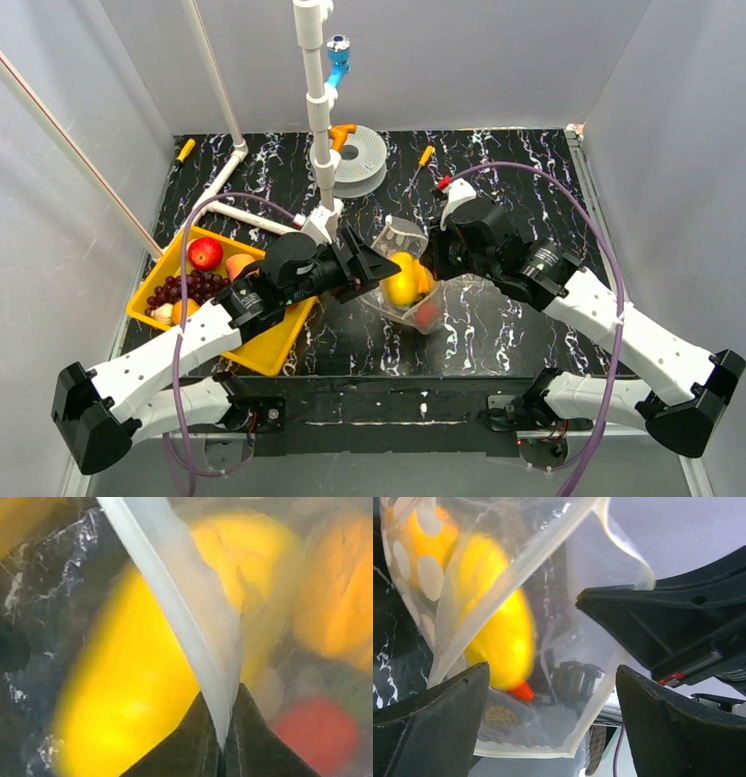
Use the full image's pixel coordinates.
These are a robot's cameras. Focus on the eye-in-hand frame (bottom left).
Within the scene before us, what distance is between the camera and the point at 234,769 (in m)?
0.090

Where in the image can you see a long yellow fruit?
[127,680]

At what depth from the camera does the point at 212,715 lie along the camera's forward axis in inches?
4.72

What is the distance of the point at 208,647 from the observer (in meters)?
0.114

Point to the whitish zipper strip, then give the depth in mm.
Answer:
[136,526], 117 mm

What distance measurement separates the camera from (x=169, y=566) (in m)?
0.116

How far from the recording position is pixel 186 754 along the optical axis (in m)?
0.097

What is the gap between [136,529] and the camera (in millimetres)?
117

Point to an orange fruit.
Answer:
(366, 591)
